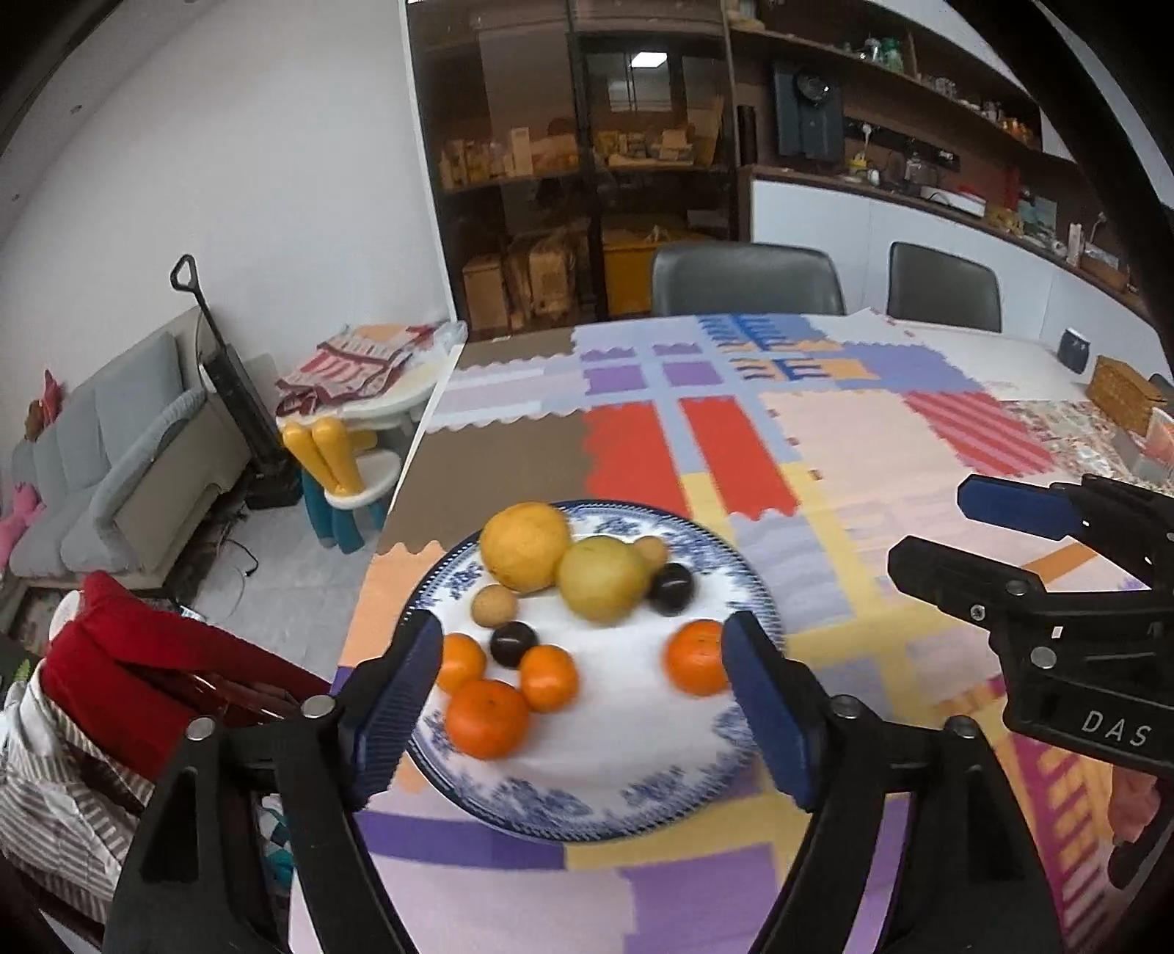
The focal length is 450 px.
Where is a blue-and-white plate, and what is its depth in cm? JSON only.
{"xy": [557, 807], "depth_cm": 16.4}
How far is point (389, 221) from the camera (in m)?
1.21
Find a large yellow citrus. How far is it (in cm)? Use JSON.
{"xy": [525, 547], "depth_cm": 24.1}
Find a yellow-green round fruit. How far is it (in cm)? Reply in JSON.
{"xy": [602, 579], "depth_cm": 22.5}
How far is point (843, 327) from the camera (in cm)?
58.5
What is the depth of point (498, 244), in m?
1.16
